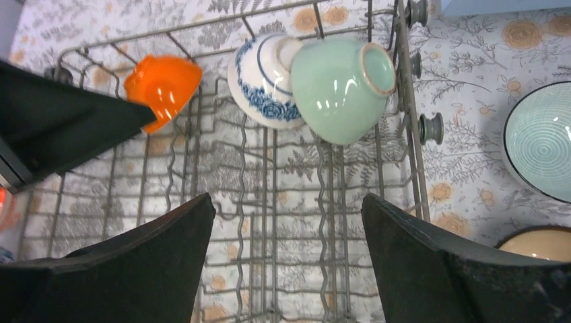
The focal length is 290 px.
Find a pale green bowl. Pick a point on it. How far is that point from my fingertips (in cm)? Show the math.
Where the fingertips would meet: at (286, 200), depth ~ 14.9 cm
Pale green bowl: at (336, 87), depth ~ 27.1 cm
Forward = object depth - fingertip depth = 27.1 - 14.9 = 12.2 cm
Right of the fingertips ~ 4.5 cm
Down from the fingertips ~ -9.0 cm
Straight-line distance = sqrt(forward**2 + right**2 + down**2) = sqrt(12.2**2 + 4.5**2 + (-9.0)**2) = 15.8 cm
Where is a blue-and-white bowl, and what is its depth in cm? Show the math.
Pixel: (259, 81)
Edges: (265, 34), (265, 126)
Apparent size = 126 - 34 = 92 px
Actual size ~ 9.8 cm
Depth = focal length * actual size / apparent size = 290 * 9.8 / 92 = 30.9 cm
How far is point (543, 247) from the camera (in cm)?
24.7
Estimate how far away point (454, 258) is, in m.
0.07
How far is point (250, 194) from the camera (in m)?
0.38
